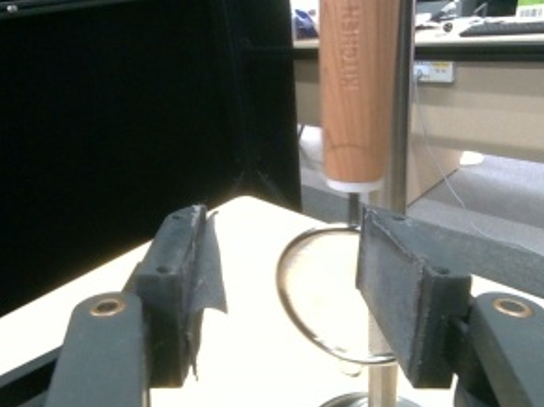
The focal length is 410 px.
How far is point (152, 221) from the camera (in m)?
1.406
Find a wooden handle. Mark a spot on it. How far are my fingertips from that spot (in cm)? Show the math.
Where the fingertips would meet: at (278, 232), depth ≈ 11.2 cm
Wooden handle: at (361, 8), depth ≈ 11.7 cm
Forward = object depth − fingertip depth = 11.7 − 11.2 = 0.5 cm
Right of the fingertips ≈ 2.5 cm
Down from the fingertips ≈ -6.5 cm
Straight-line distance = √(forward² + right² + down²) = √(0.5² + 2.5² + (-6.5)²) = 7.0 cm
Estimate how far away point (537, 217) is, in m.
1.645
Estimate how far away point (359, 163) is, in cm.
13.6
